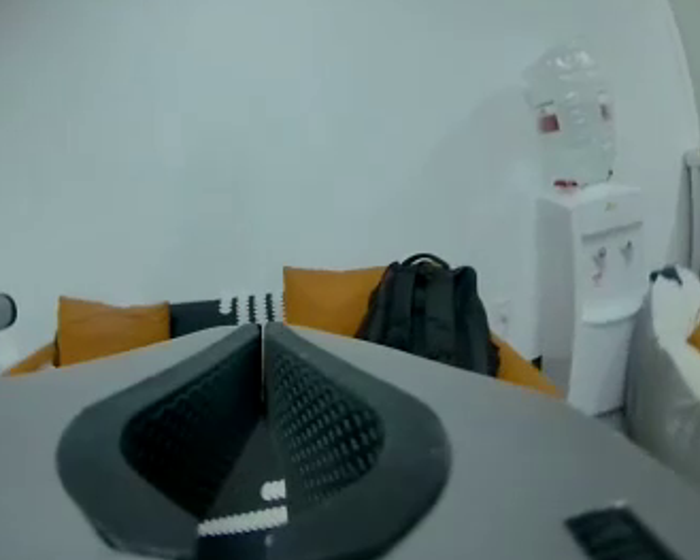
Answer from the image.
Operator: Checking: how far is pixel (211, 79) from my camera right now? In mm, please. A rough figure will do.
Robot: 856
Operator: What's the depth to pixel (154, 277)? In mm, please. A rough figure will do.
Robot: 1039
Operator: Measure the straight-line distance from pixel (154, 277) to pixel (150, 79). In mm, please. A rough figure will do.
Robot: 731
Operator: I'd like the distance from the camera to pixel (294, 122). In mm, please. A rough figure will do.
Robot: 947
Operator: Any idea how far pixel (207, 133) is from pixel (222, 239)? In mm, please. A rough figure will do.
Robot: 372
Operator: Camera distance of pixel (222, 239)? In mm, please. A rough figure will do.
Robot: 1030
